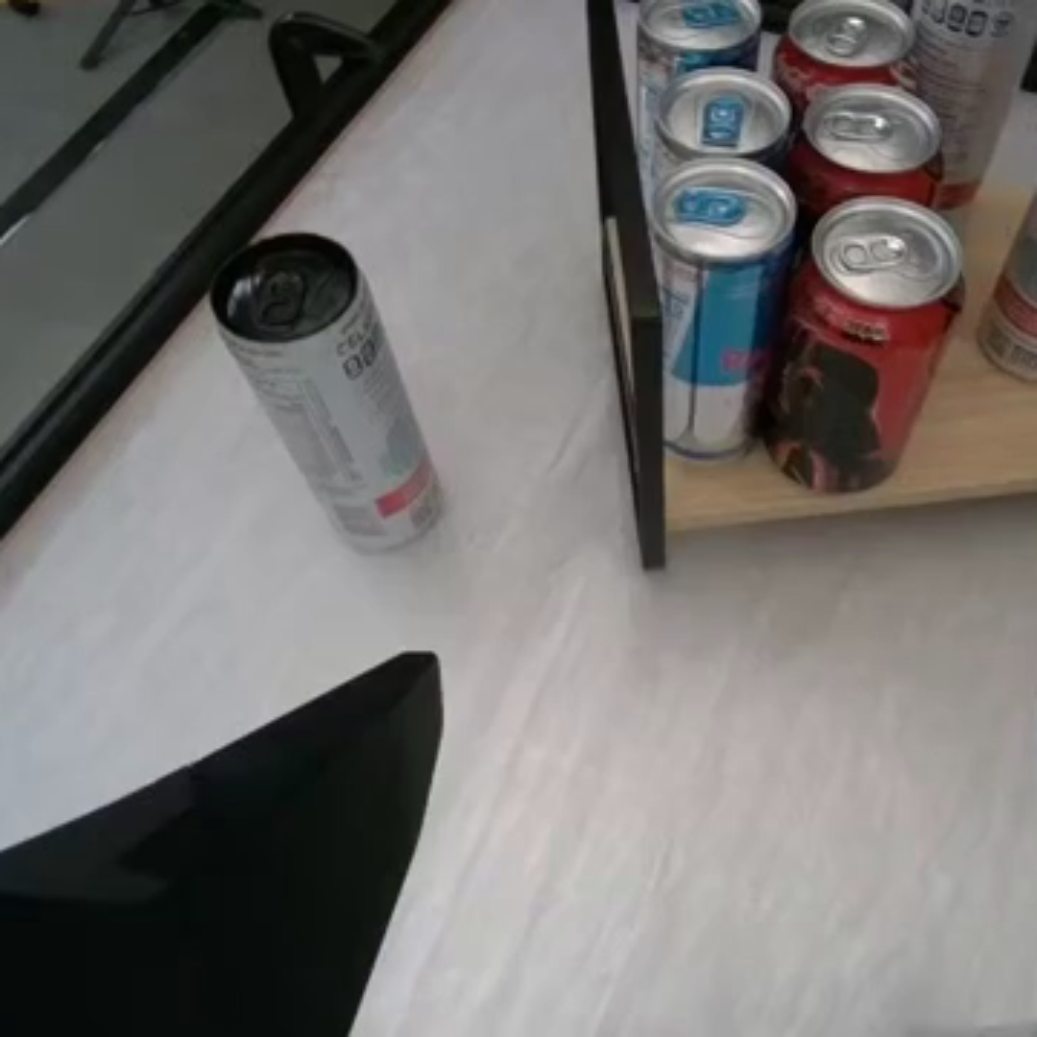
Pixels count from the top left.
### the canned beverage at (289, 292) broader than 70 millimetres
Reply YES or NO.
NO

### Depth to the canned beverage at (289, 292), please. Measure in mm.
It's about 339 millimetres away.

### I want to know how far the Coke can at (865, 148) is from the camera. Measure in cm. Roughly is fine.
I'd say 36 centimetres.

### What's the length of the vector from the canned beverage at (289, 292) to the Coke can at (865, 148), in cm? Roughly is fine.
Somewhere around 22 centimetres.

